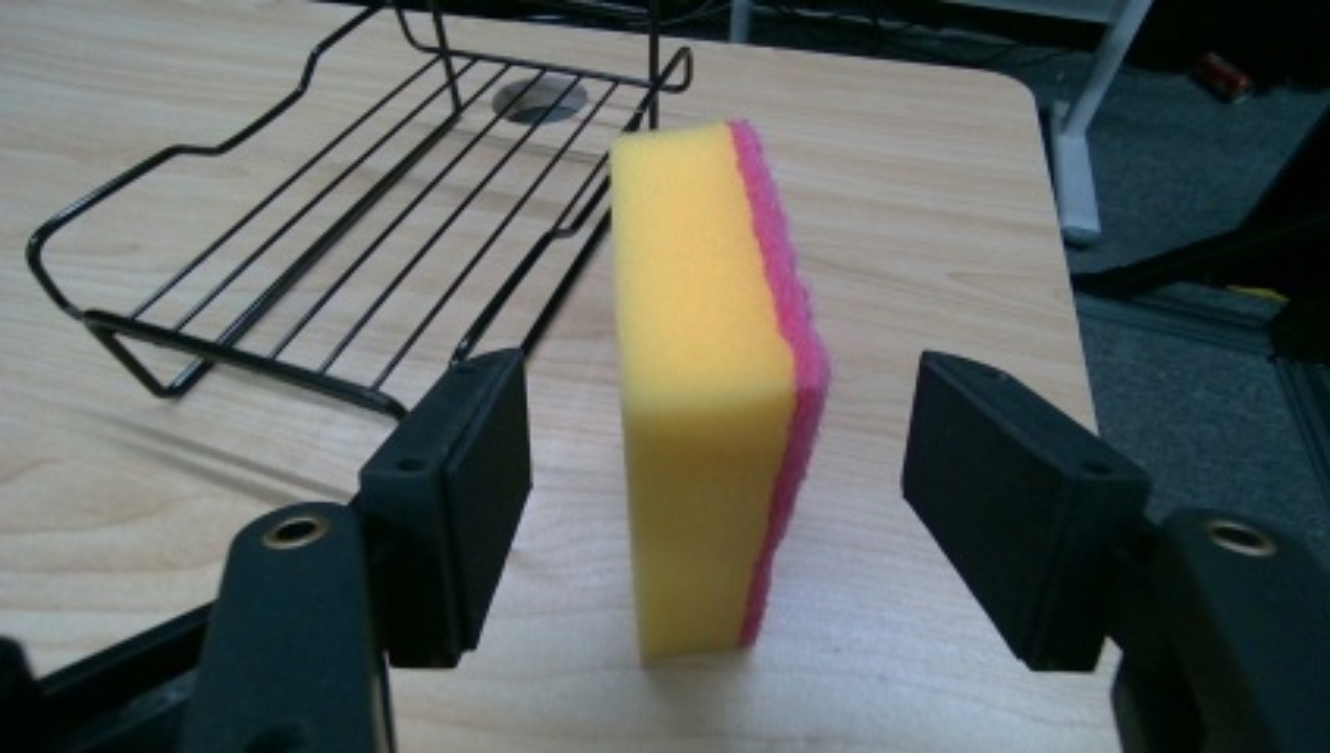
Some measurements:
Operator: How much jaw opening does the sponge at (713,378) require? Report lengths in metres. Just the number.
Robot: 0.028
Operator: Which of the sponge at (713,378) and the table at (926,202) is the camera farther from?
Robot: table
